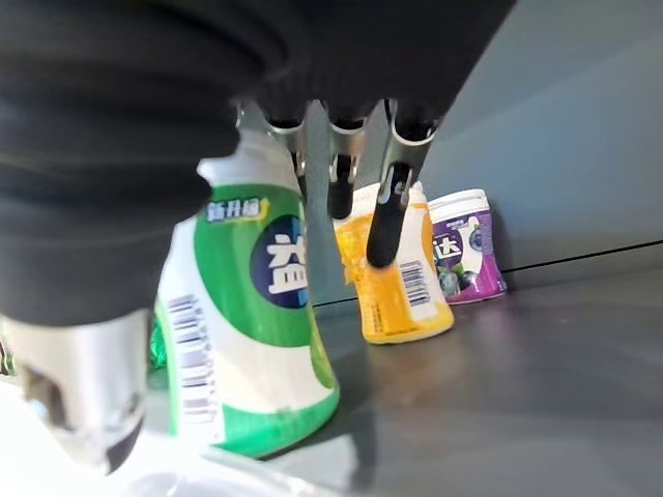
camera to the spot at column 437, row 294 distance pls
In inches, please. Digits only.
8.0

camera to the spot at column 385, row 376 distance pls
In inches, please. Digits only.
5.6

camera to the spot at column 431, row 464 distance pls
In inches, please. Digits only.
3.0

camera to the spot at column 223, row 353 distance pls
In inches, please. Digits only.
4.2

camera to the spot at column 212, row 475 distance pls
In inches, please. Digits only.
3.6

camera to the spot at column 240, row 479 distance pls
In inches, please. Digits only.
3.4

